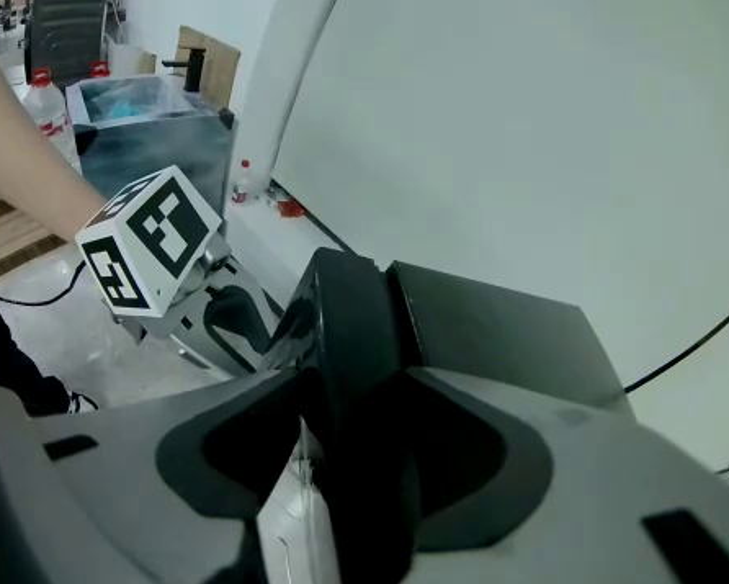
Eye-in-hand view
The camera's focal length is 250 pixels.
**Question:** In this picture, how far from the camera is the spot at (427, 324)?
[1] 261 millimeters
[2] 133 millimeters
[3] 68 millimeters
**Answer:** [2]

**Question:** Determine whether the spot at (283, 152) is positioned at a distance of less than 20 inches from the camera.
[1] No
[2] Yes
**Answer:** [1]

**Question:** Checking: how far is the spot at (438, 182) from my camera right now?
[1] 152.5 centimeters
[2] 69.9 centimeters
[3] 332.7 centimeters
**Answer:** [2]

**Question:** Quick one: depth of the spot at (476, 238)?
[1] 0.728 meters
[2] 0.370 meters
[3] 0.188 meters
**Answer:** [1]

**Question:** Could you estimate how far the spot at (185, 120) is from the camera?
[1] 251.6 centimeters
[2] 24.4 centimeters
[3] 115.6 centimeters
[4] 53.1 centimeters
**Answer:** [4]

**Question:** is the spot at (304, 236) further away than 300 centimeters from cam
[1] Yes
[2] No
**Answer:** [2]

